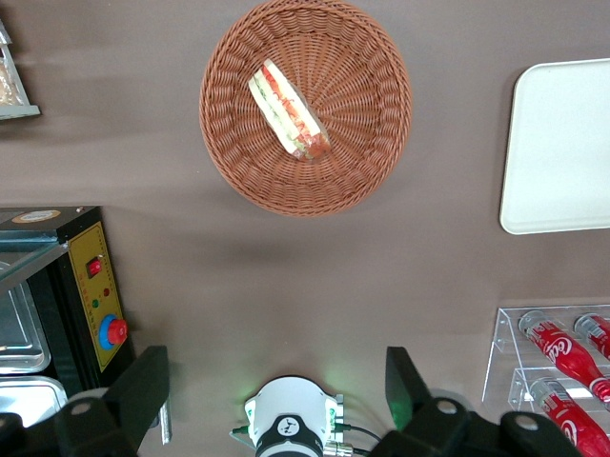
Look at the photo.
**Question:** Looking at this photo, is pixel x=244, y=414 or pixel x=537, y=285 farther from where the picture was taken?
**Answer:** pixel x=244, y=414

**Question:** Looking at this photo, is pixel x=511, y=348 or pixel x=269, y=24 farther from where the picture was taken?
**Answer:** pixel x=511, y=348

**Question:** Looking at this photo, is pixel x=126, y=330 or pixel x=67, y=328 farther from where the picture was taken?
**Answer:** pixel x=126, y=330

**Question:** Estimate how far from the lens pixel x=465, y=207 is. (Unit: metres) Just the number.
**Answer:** 0.616

